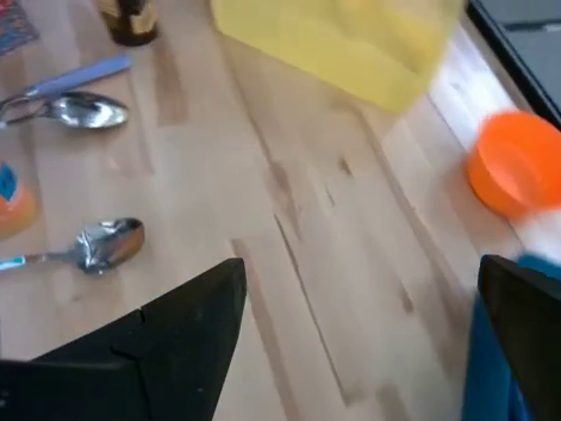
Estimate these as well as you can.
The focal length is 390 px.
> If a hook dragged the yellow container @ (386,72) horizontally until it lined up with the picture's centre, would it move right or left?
Left
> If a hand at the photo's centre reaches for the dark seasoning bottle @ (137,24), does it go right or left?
Left
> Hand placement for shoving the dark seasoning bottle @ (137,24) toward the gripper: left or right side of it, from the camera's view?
Left
